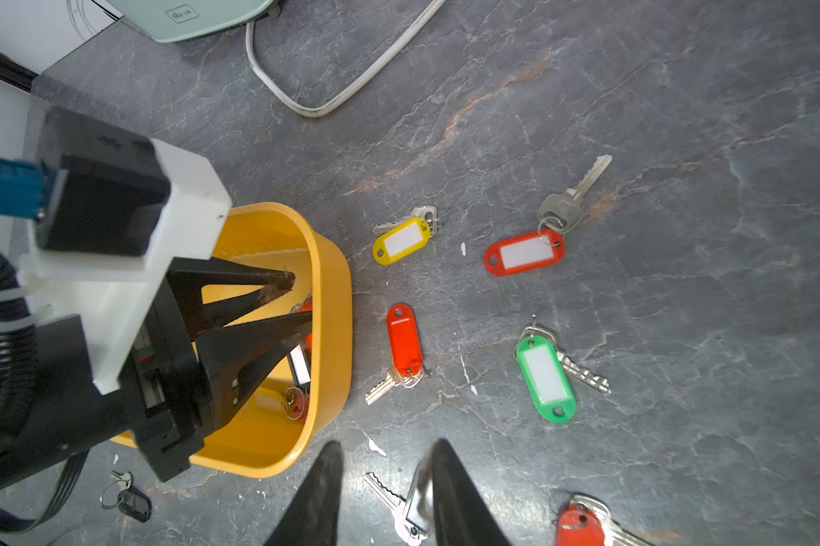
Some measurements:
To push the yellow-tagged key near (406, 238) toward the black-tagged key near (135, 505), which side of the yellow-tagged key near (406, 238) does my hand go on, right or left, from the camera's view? right
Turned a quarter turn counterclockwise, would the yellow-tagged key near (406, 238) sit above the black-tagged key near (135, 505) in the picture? yes
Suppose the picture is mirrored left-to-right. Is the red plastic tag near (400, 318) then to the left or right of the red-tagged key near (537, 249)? right
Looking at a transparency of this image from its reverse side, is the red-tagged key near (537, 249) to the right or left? left
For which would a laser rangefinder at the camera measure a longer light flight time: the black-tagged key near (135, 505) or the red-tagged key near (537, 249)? the black-tagged key
